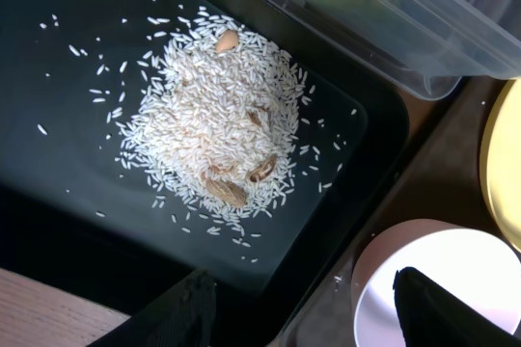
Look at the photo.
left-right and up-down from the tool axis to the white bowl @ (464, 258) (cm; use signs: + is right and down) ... [+11.8, +8.3]
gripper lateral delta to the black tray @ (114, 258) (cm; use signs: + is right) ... -12.3
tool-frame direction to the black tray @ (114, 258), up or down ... down
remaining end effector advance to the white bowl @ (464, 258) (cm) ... 10.6
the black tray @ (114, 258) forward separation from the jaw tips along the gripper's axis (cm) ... 8.7
